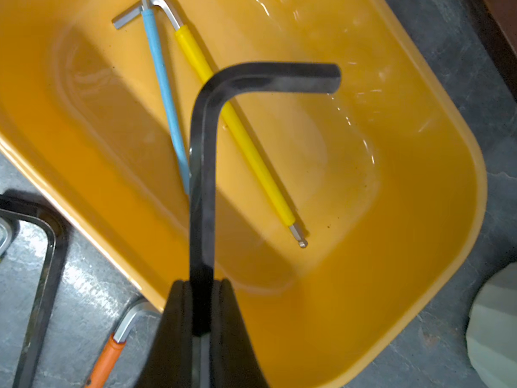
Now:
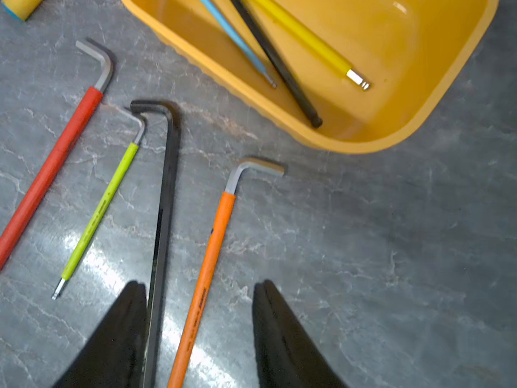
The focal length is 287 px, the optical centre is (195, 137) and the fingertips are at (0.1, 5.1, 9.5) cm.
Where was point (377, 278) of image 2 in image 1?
out of view
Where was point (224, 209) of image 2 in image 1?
[107, 360]
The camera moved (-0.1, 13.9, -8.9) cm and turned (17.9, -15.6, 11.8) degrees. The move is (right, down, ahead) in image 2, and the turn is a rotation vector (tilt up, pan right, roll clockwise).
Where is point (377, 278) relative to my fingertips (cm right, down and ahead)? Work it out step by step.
Match in image 1: out of view, so can't triangulate
Depth by eye ≈ 21.1 cm
Right of the camera ≈ 13.4 cm
Down from the camera ≈ 9.6 cm
From the fingertips = (right, down, depth) - fingertips = (13.4, 9.6, 21.1) - (0.1, 5.1, 9.5) = (13.3, 4.5, 11.6) cm
Would closing now pinch that exact spot? no
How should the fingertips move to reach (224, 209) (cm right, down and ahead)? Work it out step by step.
Match in image 1: (107, 360)
Lens distortion: small
Corrected for the turn = (107, 360) rotated by (-17.9, 15.6, -11.8) degrees = (245, 558)
Shift in y = 558 - 209 = 349 px
Pixels from centre = 558 - 137 = 421 px
Depth = (focal length × move down - pixels from centre × move ahead) / shift = (287 × 13.9 - 421 × (-8.9)) / 349 = (3989.3 - (-3746.9)) / 349 = 7736.2 / 349 = 22.2 cm
Right of the camera ≈ 2.2 cm
Down from the camera ≈ 5.2 cm
From the fingertips = (right, down, depth) - fingertips = (2.2, 5.2, 22.2) - (0.1, 5.1, 9.5) = (2.1, 0.1, 12.7) cm
Would closing now pinch that exact spot? no
